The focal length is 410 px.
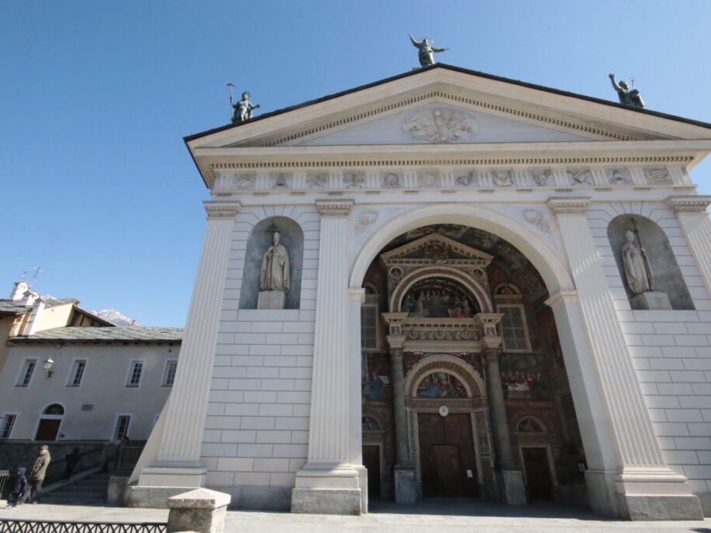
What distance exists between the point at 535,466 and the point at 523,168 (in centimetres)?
945

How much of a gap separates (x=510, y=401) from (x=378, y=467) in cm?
490

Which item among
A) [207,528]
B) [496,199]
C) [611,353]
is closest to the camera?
[207,528]

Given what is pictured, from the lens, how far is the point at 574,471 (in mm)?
12381

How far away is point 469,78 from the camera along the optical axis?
13364 mm

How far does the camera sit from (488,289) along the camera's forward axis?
603 inches

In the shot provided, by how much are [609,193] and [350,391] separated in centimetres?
933

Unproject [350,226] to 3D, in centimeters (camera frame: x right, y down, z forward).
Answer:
(-16, -113, 1169)

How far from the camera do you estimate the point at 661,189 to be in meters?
12.1

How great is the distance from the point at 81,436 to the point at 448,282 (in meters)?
18.3

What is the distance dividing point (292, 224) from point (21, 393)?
18.3 metres

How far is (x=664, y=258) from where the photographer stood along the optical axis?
1149 centimetres

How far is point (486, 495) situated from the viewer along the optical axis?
1285 centimetres

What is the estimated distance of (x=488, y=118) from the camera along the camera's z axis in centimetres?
1341

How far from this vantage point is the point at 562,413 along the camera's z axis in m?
13.3

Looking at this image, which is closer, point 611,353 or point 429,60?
point 611,353

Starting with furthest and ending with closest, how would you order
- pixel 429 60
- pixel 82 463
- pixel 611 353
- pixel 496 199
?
pixel 82 463, pixel 429 60, pixel 496 199, pixel 611 353

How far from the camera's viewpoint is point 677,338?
10.2 m

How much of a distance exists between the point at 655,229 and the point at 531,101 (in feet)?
17.1

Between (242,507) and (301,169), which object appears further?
(301,169)

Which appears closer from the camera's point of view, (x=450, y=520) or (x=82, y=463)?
(x=450, y=520)

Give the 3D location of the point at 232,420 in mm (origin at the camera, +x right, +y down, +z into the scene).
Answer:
(-2798, 3504, 9366)

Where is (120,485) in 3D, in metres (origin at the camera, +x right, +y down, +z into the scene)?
(-5.27, 4.89, 9.16)
